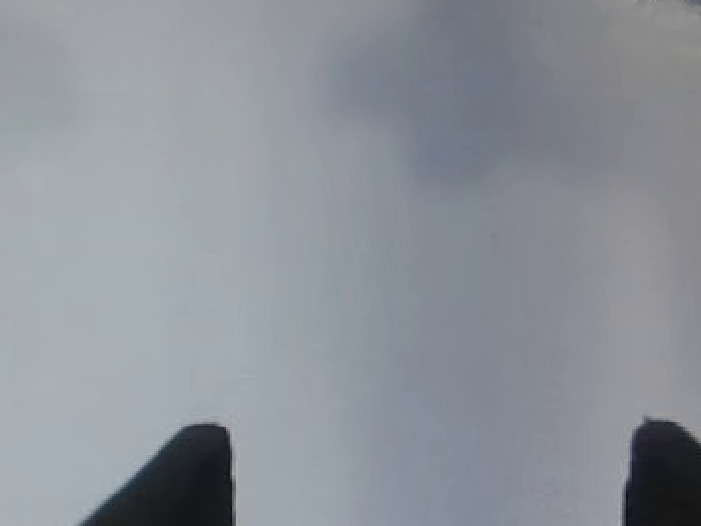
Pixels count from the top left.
lens-to-point x=349, y=355 distance (cm)	29.9
lens-to-point x=459, y=239 distance (cm)	30.3
lens-to-point x=381, y=345 distance (cm)	30.0
lens-to-point x=284, y=282 distance (cm)	29.5
lens-to-point x=477, y=264 distance (cm)	30.4
lens-to-point x=530, y=400 distance (cm)	30.8
